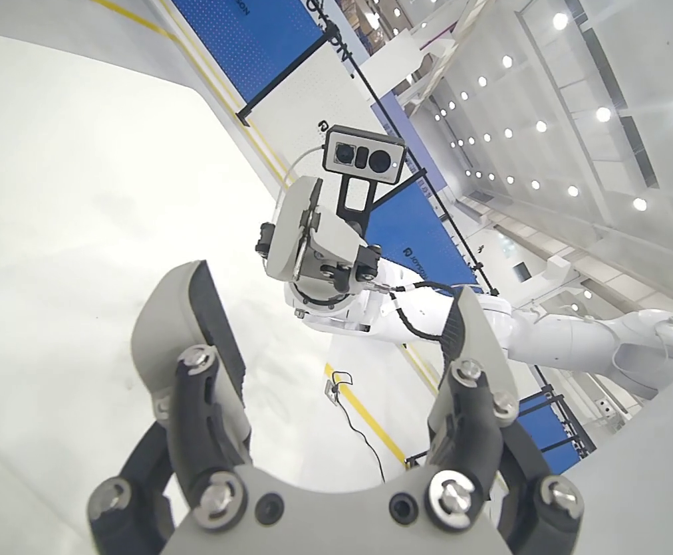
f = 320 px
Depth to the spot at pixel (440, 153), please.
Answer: Approx. 22.9 ft
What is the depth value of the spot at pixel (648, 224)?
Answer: Approx. 15.0 ft
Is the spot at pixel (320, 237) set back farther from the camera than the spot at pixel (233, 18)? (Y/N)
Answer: N
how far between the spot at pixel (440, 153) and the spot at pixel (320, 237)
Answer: Approx. 25.2 ft
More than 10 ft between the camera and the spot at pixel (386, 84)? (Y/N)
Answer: Y
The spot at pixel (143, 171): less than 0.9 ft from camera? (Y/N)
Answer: N
